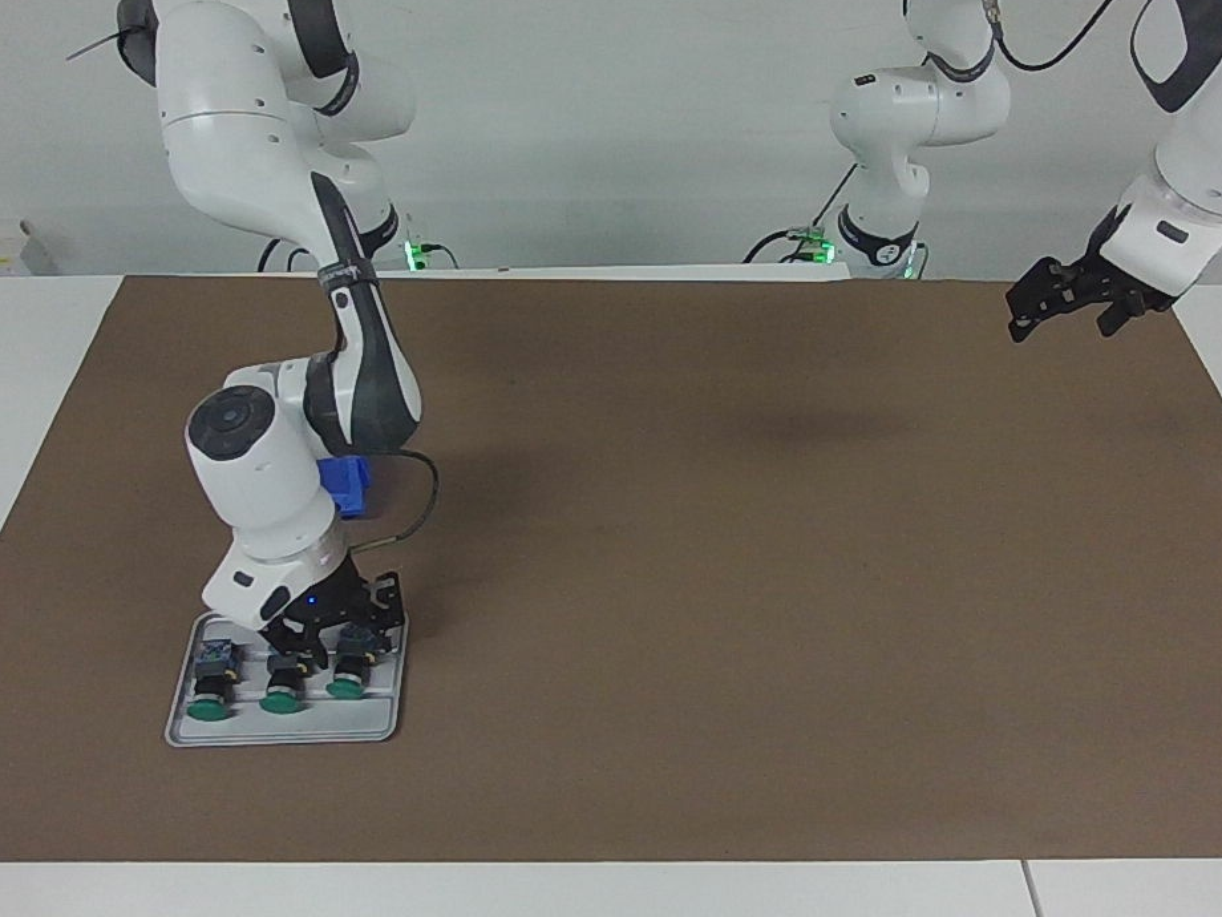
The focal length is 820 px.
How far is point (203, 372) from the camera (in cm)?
112.3
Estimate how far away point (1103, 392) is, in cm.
113.9
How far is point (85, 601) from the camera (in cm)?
92.9
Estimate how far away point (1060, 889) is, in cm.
77.5
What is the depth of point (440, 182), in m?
1.83
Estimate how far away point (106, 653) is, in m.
0.90
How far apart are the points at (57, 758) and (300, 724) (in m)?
0.24
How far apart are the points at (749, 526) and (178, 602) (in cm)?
67.1
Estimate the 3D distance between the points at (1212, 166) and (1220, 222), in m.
0.05
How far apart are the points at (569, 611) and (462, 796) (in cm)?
22.1
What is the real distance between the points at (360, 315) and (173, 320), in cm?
60.3
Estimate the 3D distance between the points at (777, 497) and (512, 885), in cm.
52.7
